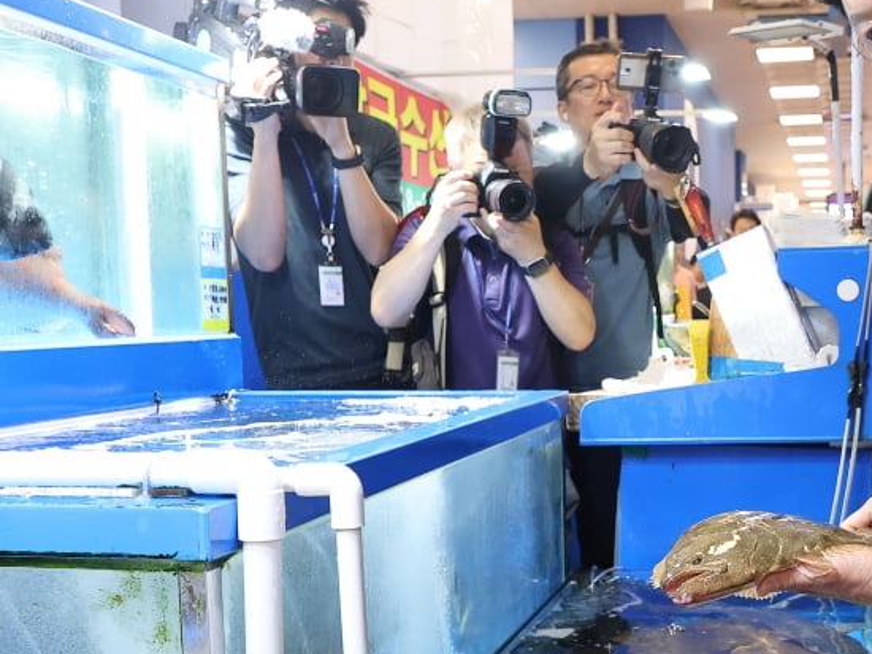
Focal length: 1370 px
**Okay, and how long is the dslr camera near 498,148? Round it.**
0.2 metres.

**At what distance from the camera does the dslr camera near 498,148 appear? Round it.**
2.5 metres.

